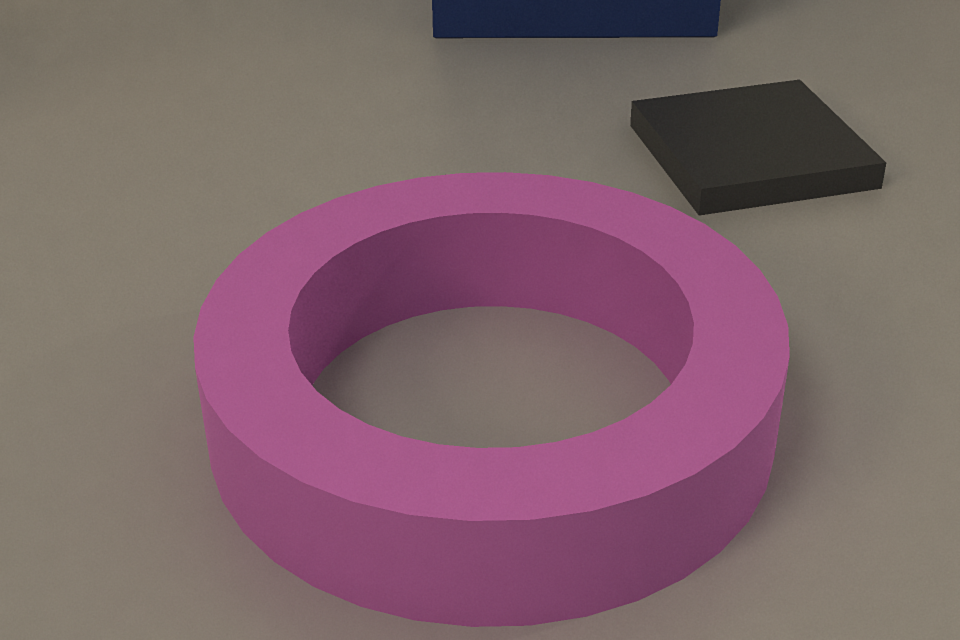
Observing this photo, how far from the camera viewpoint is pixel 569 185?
300mm

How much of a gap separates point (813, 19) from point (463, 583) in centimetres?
27.2

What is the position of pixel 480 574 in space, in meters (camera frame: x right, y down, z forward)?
(0.000, 0.041, 0.222)

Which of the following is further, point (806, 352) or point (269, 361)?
point (806, 352)

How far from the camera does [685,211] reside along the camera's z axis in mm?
337

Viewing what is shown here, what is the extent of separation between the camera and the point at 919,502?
0.252m

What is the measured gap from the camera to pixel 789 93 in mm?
373

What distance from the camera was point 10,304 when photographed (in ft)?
1.007

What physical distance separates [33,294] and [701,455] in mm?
162

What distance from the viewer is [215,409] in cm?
23.8

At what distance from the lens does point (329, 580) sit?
0.765 feet

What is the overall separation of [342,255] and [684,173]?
102 millimetres

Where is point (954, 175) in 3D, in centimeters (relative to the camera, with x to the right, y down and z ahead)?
(12.1, -3.7, 35.1)

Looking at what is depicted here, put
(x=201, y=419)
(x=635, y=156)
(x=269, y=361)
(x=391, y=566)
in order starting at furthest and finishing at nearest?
(x=635, y=156) → (x=201, y=419) → (x=269, y=361) → (x=391, y=566)

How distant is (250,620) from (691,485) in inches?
3.02

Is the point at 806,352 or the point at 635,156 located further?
the point at 635,156

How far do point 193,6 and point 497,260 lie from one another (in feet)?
0.644

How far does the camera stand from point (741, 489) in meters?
0.239

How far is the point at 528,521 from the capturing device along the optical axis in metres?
0.215

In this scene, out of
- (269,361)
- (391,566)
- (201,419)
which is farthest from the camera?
(201,419)

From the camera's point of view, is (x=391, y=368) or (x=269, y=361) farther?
(x=391, y=368)

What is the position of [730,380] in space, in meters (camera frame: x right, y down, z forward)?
(0.044, 0.011, 0.243)

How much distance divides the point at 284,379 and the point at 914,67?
0.793 feet
